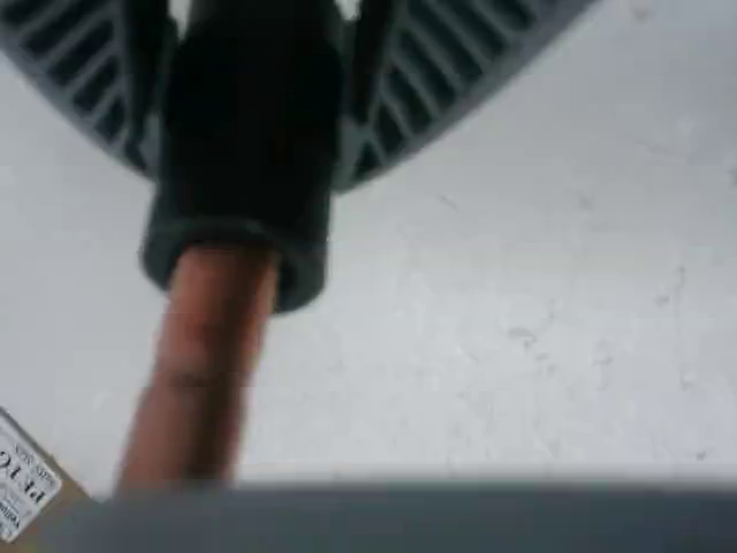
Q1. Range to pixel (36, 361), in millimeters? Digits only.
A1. 240

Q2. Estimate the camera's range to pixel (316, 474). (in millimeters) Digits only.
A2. 237

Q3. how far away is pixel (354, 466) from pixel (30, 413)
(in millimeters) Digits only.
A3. 145

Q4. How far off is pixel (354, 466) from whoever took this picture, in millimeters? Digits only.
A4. 241

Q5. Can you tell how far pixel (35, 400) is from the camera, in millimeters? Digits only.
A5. 233

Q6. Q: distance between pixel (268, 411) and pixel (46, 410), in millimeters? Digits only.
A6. 97

